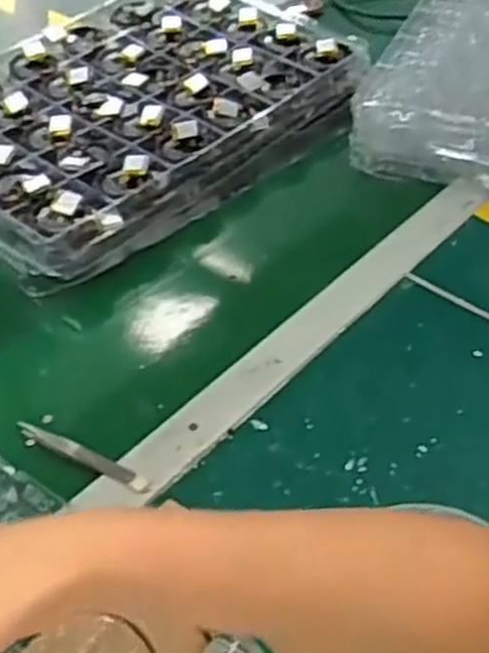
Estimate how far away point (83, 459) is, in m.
0.543
